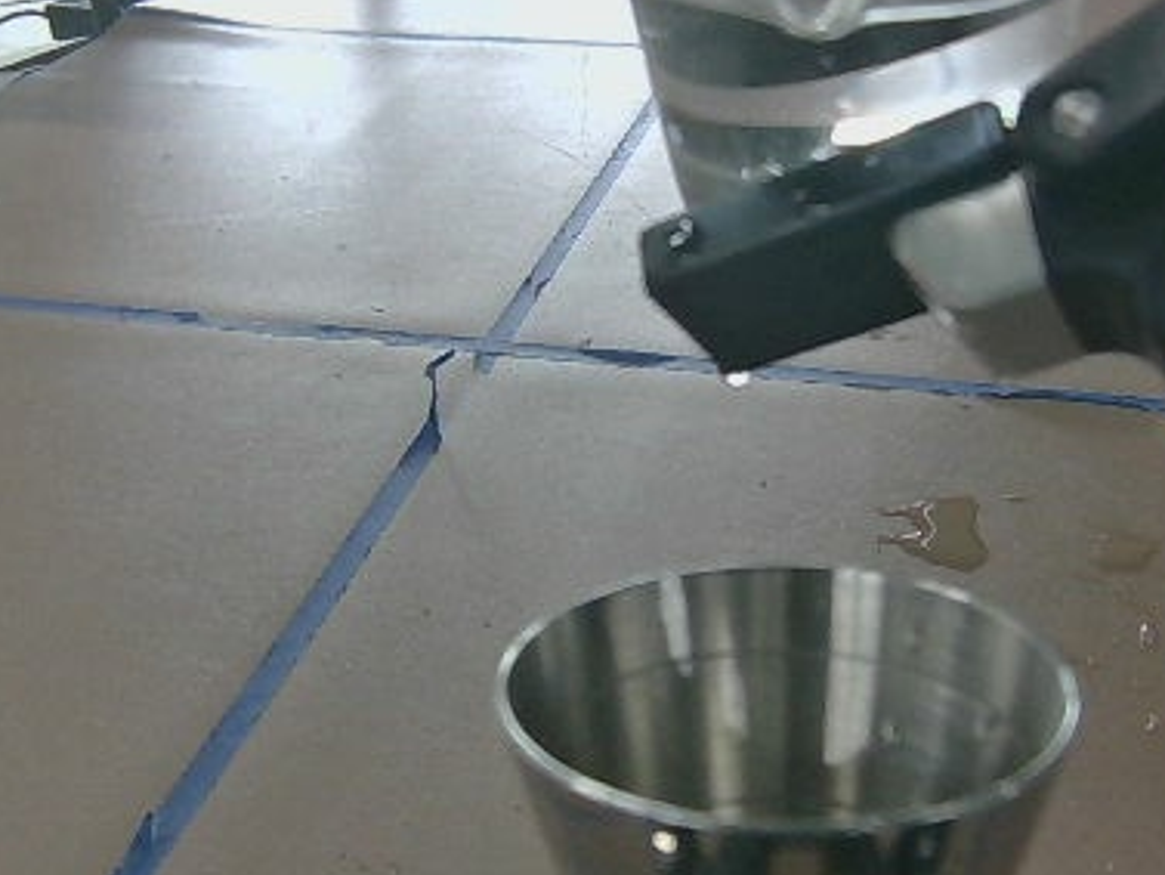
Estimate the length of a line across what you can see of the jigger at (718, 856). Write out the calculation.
Real size: about 5.2 cm
Opposite edges: (554, 856), (1018, 856)
Size in the image = 1018 - 554 = 464 px
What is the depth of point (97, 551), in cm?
46.9
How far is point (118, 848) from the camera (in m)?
0.362
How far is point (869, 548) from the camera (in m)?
0.461
